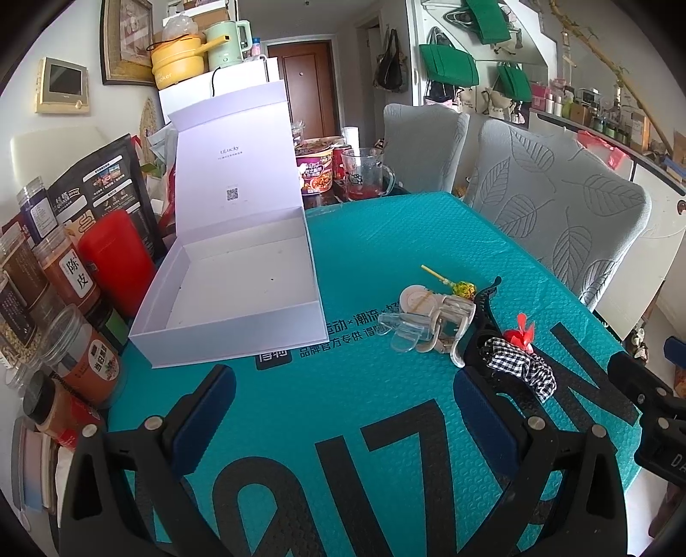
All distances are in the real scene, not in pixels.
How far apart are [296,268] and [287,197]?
118 millimetres

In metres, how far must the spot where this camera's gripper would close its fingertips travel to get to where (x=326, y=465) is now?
0.111

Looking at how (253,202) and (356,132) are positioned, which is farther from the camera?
(356,132)

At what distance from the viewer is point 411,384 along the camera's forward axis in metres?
0.219

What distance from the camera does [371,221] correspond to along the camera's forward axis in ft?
1.416

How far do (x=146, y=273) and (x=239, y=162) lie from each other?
23.1 cm

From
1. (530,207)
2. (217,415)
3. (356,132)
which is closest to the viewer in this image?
(217,415)

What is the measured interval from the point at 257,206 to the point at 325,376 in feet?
0.915

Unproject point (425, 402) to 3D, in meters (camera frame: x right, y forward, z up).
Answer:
(0.073, 0.205, -0.097)

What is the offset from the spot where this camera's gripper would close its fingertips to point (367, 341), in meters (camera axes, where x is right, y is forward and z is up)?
(0.027, 0.131, -0.017)

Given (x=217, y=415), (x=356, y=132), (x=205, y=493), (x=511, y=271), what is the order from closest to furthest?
(x=217, y=415) → (x=205, y=493) → (x=511, y=271) → (x=356, y=132)

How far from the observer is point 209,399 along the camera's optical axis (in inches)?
3.15

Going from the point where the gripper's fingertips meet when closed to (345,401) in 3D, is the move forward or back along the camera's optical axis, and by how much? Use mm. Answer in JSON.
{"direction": "forward", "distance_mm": 84}

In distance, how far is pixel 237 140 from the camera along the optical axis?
37.5cm

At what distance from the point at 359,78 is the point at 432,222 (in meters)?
3.100

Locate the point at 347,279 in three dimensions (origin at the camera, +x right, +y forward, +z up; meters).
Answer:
(0.008, 0.334, 0.013)

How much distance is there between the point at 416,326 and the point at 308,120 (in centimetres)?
395.9

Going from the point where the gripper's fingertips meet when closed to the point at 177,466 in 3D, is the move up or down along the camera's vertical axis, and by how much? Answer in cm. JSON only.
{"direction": "down", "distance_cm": 1.7}

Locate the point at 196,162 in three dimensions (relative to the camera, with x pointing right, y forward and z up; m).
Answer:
(-0.252, 0.369, 0.221)

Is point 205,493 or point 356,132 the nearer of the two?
point 205,493

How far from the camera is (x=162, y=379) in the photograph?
23.5cm

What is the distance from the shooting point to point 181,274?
0.362 m

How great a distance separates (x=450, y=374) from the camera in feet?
0.725

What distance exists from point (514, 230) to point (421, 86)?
167.1 centimetres

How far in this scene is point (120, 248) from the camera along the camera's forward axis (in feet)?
0.875

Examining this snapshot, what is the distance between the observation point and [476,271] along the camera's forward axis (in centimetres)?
32.2

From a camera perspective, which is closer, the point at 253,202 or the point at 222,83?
the point at 253,202
